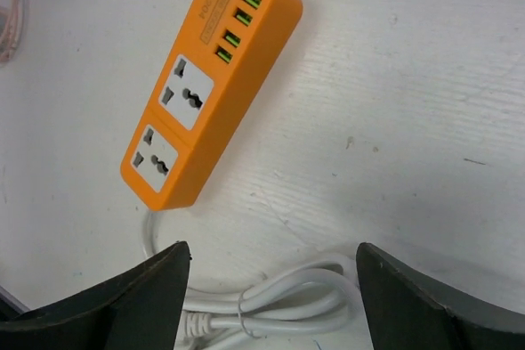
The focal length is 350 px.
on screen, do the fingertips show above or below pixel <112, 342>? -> Above
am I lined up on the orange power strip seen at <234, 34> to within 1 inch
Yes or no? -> No
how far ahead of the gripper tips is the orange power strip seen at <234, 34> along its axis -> 4.4 inches
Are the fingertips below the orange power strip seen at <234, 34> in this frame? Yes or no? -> Yes
